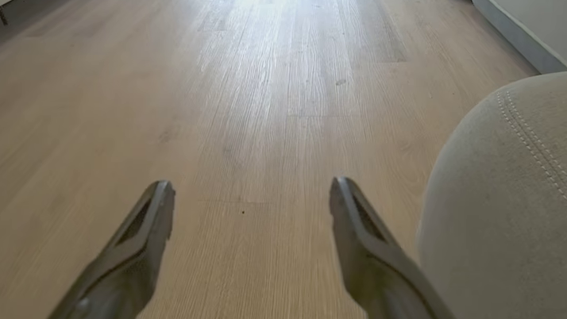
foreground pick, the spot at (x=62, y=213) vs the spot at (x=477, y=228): The spot at (x=477, y=228).
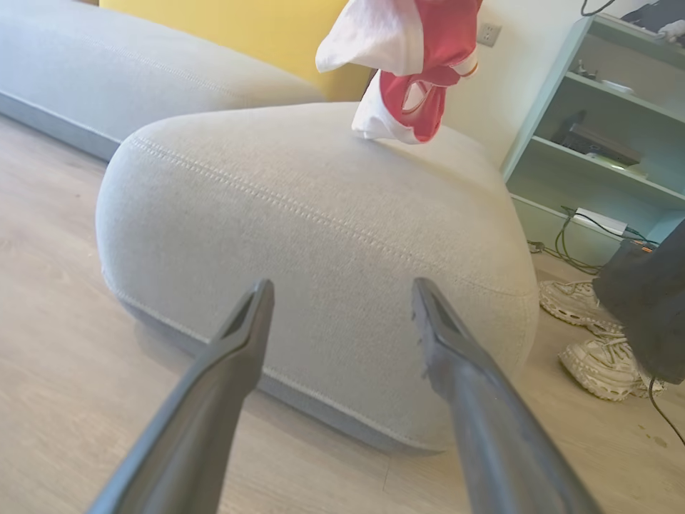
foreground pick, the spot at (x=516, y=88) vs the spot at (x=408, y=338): The spot at (x=408, y=338).
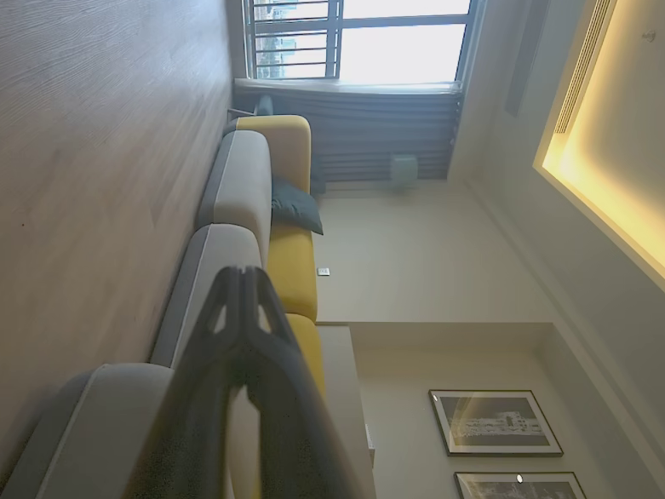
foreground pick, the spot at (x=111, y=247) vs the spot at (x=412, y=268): The spot at (x=111, y=247).
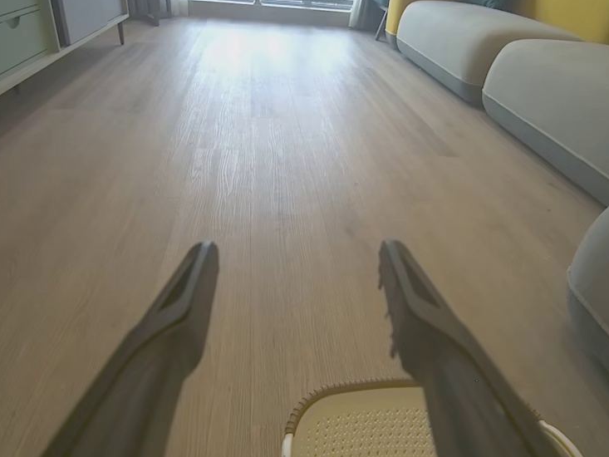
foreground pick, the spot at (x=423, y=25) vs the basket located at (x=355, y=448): The basket located at (x=355, y=448).
